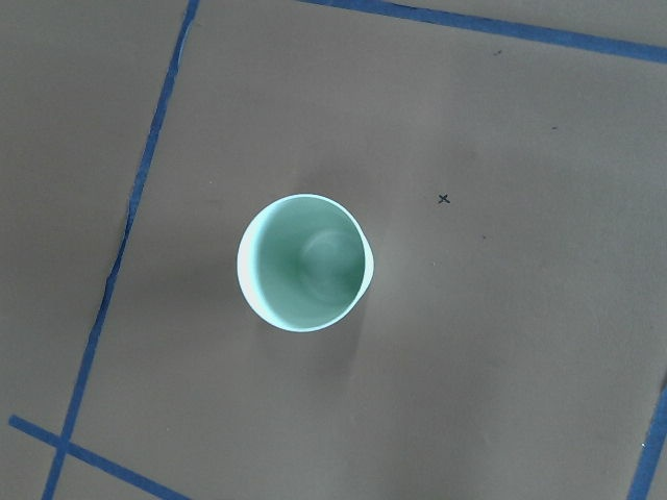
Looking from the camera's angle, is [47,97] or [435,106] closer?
[435,106]

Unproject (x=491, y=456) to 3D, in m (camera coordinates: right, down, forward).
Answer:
(0.103, 0.137, 0.316)

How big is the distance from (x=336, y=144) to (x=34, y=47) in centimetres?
29.1

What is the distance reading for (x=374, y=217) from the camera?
0.342m

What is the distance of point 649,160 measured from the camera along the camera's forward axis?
30.3 centimetres

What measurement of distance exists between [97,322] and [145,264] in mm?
64

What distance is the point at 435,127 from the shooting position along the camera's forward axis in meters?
0.335

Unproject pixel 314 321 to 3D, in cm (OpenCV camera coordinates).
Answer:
(-1.2, 4.3, 28.6)

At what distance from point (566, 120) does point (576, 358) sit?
0.155 m

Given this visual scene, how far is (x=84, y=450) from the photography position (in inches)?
15.25

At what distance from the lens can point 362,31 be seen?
35.1cm

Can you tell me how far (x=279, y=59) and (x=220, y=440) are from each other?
29.0cm

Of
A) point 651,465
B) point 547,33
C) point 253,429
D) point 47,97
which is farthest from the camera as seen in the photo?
point 47,97

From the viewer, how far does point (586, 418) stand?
0.304 meters

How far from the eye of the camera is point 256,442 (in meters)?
0.354

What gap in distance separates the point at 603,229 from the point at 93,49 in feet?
1.374

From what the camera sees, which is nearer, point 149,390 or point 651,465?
point 651,465

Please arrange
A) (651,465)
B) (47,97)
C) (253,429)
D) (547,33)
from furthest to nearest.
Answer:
(47,97), (253,429), (547,33), (651,465)

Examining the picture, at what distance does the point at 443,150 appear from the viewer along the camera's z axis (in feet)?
1.093

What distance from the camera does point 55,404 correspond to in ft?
1.301

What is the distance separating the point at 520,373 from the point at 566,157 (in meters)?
0.144

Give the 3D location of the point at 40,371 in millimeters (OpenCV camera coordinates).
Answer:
(-246, 103, 402)

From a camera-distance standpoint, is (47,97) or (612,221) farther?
(47,97)
